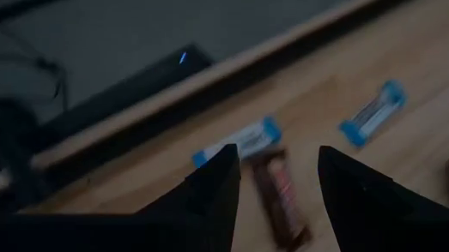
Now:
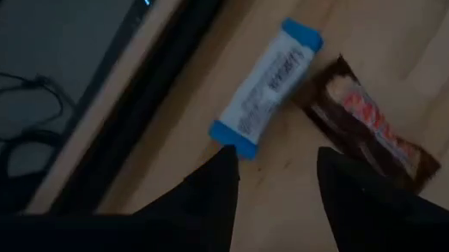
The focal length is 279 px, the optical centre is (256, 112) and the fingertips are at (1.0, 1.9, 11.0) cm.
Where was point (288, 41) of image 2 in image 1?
[262, 128]
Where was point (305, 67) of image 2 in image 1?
[264, 146]
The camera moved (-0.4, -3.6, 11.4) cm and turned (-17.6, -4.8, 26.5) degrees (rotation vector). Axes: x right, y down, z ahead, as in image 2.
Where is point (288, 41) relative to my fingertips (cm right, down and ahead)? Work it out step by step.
Match in image 1: (262, 128)
Lens distortion: small
Corrected for the turn = (262, 128) rotated by (17.6, 4.8, -26.5) degrees = (272, 34)
Parallax in x = 272 - 288 = -16 px
Pixels from centre = 272 - 256 = 16 px
Depth = (focal length × move right - pixels from centre × move ahead) / parallax = (279 × (-0.4) - 16 × 11.4) / (-16) = (-111.6 - 182.4) / (-16) = -294 / (-16) = 18.4 cm
Right of the camera = (x - centre x) × depth / focal length = (288 - 256) × 18.4 / 279 = 2.1 cm
Down from the camera = (y - centre y) × depth / focal length = (41 - 112) × 18.4 / 279 = -4.7 cm
From the fingertips = (right, down, depth) - fingertips = (2.1, -4.7, 18.4) - (1.0, 1.9, 11.0) = (1.1, -6.6, 7.4) cm
Would the fingertips close on that exact spot? no
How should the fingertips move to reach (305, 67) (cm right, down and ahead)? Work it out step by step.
Match in image 1: (264, 146)
Lens distortion: small
Corrected for the turn = (264, 146) rotated by (17.6, 4.8, -26.5) degrees = (282, 50)
Parallax in x = 282 - 305 = -23 px
Pixels from centre = 282 - 256 = 26 px
Depth = (focal length × move right - pixels from centre × move ahead) / parallax = (279 × (-0.4) - 26 × 11.4) / (-23) = (-111.6 - 296.4) / (-23) = -408 / (-23) = 17.7 cm
Right of the camera = (x - centre x) × depth / focal length = (305 - 256) × 17.7 / 279 = 3.1 cm
Down from the camera = (y - centre y) × depth / focal length = (67 - 112) × 17.7 / 279 = -2.9 cm
From the fingertips = (right, down, depth) - fingertips = (3.1, -2.9, 17.7) - (1.0, 1.9, 11.0) = (2.1, -4.8, 6.7) cm
Would the fingertips close on that exact spot? no
